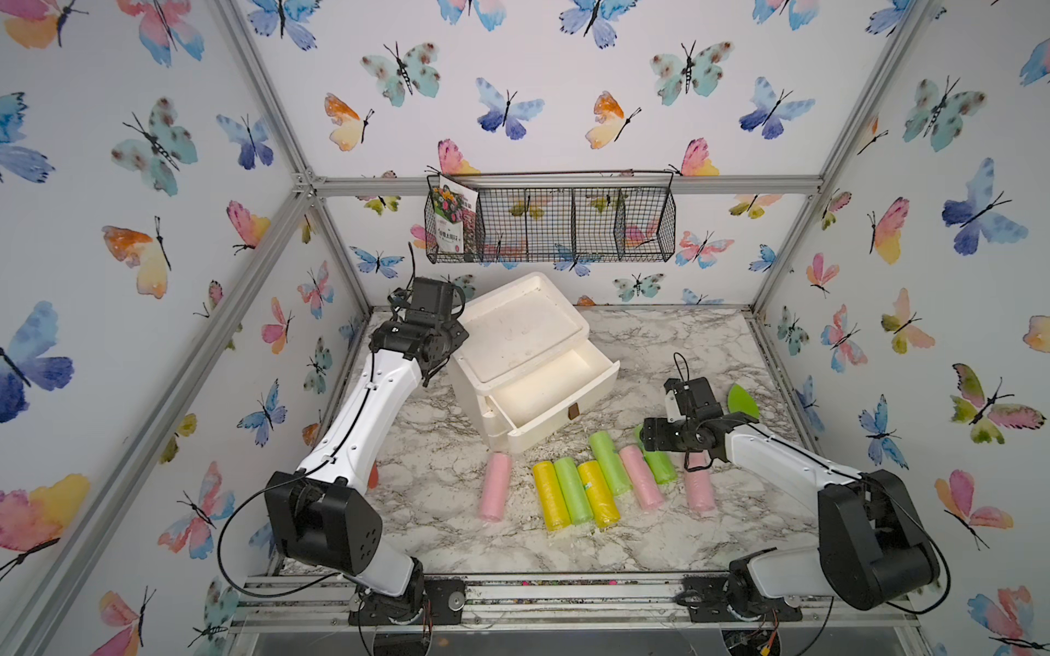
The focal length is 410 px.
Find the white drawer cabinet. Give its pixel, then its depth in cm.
(527, 356), 81.2 cm
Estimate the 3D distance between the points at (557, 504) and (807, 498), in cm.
46.4
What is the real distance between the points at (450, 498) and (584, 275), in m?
0.692
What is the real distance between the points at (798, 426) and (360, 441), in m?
1.000
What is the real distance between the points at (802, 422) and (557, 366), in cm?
66.0
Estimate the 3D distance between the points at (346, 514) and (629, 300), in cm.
101.5
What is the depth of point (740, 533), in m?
0.835
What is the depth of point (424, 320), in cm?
60.9
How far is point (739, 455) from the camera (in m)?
0.614
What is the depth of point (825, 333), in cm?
98.2
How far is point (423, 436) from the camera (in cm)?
97.2
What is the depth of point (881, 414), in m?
0.812
